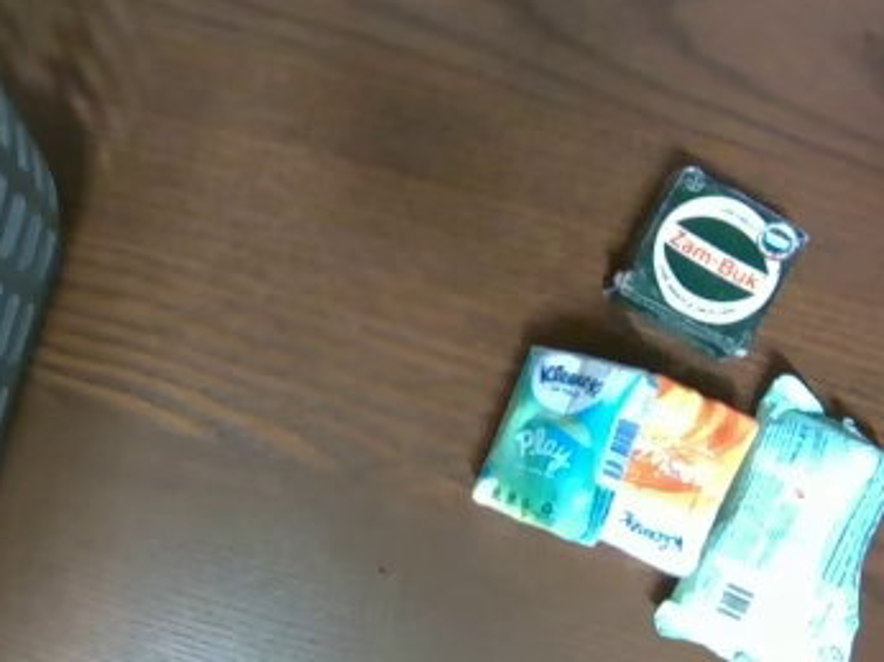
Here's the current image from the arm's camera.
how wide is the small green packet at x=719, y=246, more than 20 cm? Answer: No
